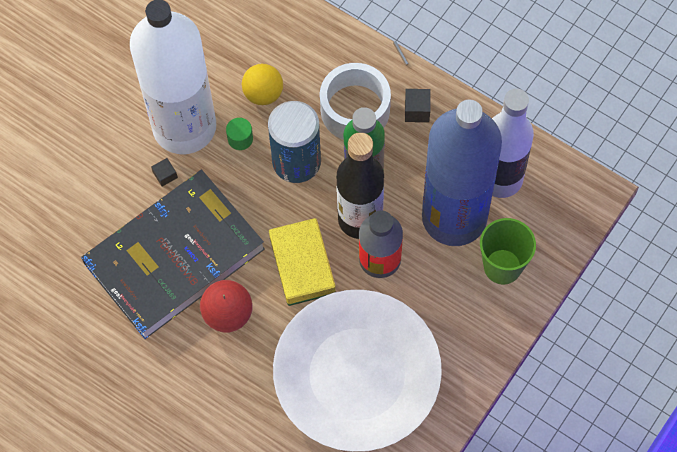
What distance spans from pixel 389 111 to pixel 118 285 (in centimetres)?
43.9

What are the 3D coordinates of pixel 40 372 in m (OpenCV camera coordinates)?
(-0.383, 0.188, 2.068)

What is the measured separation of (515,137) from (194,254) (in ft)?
1.46

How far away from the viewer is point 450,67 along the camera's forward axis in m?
3.28

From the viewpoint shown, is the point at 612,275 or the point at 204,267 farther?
the point at 612,275

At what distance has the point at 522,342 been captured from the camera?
2.08 m

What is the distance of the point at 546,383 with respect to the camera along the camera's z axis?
9.912ft

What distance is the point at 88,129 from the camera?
2199 millimetres

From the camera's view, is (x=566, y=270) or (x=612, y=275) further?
(x=612, y=275)

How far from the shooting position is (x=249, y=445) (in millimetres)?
2028

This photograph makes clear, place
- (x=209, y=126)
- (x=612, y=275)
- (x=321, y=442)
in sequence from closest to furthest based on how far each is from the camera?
(x=321, y=442) → (x=209, y=126) → (x=612, y=275)

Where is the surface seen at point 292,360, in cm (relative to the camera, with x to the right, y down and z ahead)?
(-5.9, 17.2, 205.5)

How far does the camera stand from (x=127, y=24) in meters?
2.26

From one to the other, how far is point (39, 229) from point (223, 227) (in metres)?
0.25

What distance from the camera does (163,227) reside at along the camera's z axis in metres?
2.11

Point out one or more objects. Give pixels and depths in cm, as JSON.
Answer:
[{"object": "ball", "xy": [262, 84], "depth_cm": 216.2}, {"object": "bottle", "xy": [173, 79], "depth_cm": 198.4}]

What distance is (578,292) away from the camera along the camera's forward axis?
3.09m

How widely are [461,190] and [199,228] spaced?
36.9 cm
